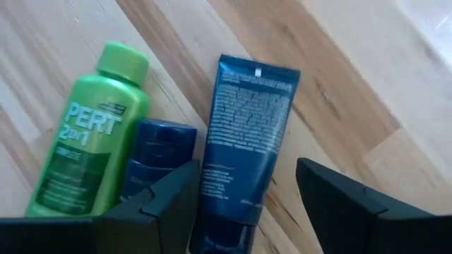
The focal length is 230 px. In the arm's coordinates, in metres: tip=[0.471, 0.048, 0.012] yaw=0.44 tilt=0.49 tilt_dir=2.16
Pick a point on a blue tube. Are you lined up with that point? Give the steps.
Blue tube: pixel (240, 134)
Spot straight below the gripper: (252, 165)
Gap right in the image: about -0.006 m
Gap up in the image: about 0.014 m
Image right, in the arm's axes = (cos(yaw), sin(yaw)) = (cos(0.44), sin(0.44)) = (0.905, 0.426)
Image up, in the arm's axes = (-sin(yaw), cos(yaw)) = (-0.426, 0.905)
Move = gap right * image right + gap up * image up = -0.006 * (0.905, 0.426) + 0.014 * (-0.426, 0.905) = (-0.011, 0.010) m
Goal = tip + move = (0.471, 0.048) + (-0.011, 0.010) = (0.460, 0.058) m
Distance to move = sqrt((-0.011)^2 + 0.010^2) = 0.015 m
Lined up (within 0.02 m)? 0.015 < 0.02, so yes
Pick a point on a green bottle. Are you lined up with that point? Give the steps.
Green bottle: pixel (92, 137)
Spot straight below the gripper: (252, 165)
Gap right in the image: about -0.071 m
Gap up in the image: about 0.011 m
Image right, in the arm's axes = (cos(yaw), sin(yaw)) = (cos(0.44), sin(0.44)) = (0.905, 0.426)
Image up, in the arm's axes = (-sin(yaw), cos(yaw)) = (-0.426, 0.905)
Move = gap right * image right + gap up * image up = -0.071 * (0.905, 0.426) + 0.011 * (-0.426, 0.905) = (-0.069, -0.020) m
Goal = tip + move = (0.471, 0.048) + (-0.069, -0.020) = (0.402, 0.028) m
Distance to move = sqrt((-0.069)^2 + (-0.020)^2) = 0.072 m
Lined up (within 0.02 m)? 0.072 >= 0.02, so no
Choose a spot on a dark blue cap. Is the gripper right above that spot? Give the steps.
Dark blue cap: pixel (159, 152)
Spot straight below the gripper: (252, 165)
Gap right in the image: about -0.040 m
Gap up in the image: about 0.006 m
Image right, in the arm's axes = (cos(yaw), sin(yaw)) = (cos(0.44), sin(0.44)) = (0.905, 0.426)
Image up, in the arm's axes = (-sin(yaw), cos(yaw)) = (-0.426, 0.905)
Move = gap right * image right + gap up * image up = -0.040 * (0.905, 0.426) + 0.006 * (-0.426, 0.905) = (-0.039, -0.012) m
Goal = tip + move = (0.471, 0.048) + (-0.039, -0.012) = (0.432, 0.036) m
Distance to move = sqrt((-0.039)^2 + (-0.012)^2) = 0.041 m
Lined up (within 0.02 m)? 0.041 >= 0.02, so no
